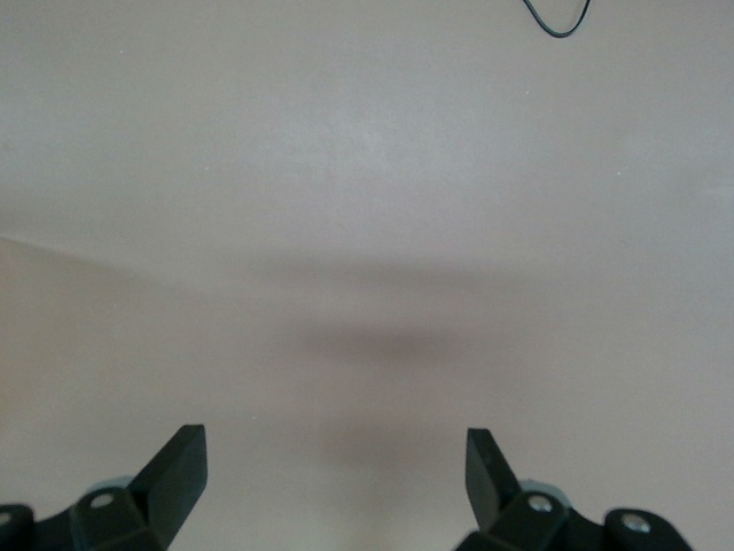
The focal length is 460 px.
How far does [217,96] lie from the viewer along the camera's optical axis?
0.532m

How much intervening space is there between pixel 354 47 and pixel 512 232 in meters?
0.286

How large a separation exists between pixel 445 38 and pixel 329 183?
0.211 metres

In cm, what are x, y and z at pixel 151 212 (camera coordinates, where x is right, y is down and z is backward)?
(-26.8, -7.1, -55.2)

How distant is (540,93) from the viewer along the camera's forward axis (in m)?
0.536

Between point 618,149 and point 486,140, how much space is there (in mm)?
159

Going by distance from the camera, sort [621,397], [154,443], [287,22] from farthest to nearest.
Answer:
[154,443]
[621,397]
[287,22]

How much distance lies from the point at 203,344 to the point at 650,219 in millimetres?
580

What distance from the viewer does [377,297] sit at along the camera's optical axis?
1.893ft

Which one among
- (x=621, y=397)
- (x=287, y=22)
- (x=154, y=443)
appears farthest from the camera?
(x=154, y=443)

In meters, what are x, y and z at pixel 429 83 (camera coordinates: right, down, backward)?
(0.064, -0.220, -0.530)

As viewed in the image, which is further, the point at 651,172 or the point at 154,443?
the point at 154,443

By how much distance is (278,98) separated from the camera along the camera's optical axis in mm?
532

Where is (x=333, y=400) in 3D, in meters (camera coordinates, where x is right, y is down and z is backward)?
(-0.054, 0.168, -0.599)

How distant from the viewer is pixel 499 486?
0.354 feet

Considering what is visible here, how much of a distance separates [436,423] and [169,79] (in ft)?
1.761

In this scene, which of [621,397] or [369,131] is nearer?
[369,131]

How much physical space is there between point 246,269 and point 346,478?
0.311 metres

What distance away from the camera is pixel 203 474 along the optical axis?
0.453 ft

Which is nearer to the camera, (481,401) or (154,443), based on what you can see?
(481,401)

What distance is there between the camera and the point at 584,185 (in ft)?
1.814

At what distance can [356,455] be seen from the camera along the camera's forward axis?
612 mm

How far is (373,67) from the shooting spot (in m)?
0.527
